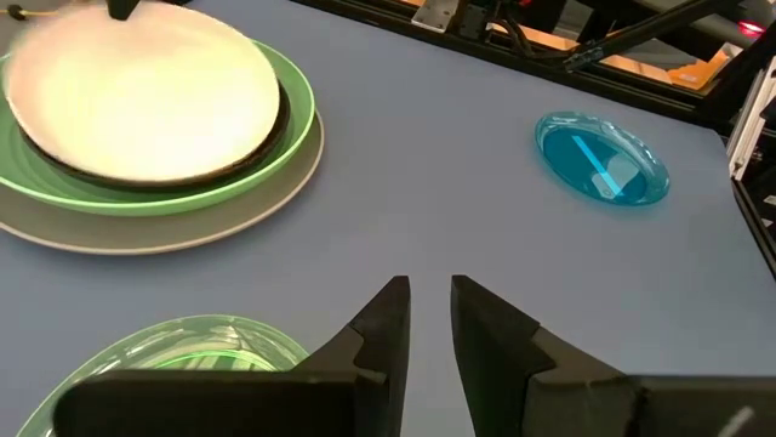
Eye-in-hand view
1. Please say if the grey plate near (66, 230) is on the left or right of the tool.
left
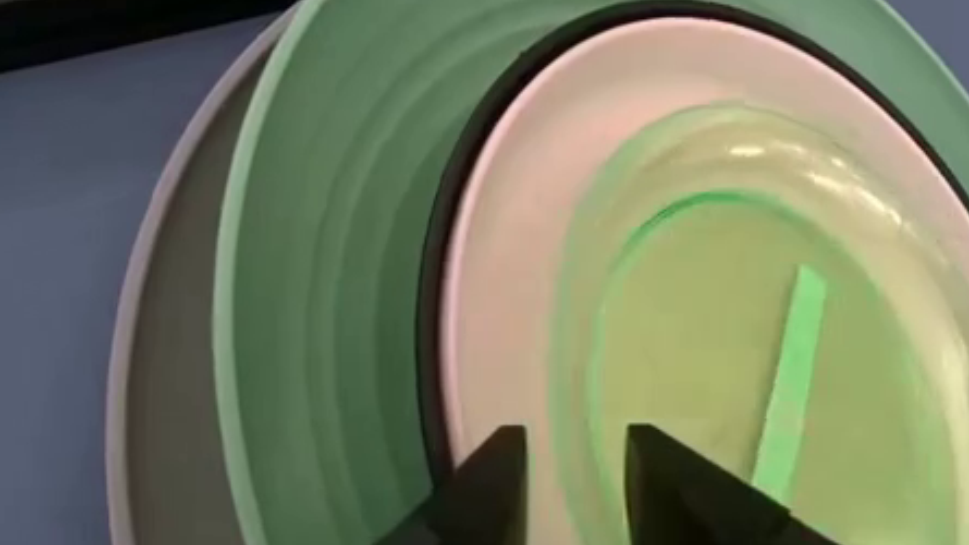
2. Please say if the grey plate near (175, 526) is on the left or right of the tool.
left
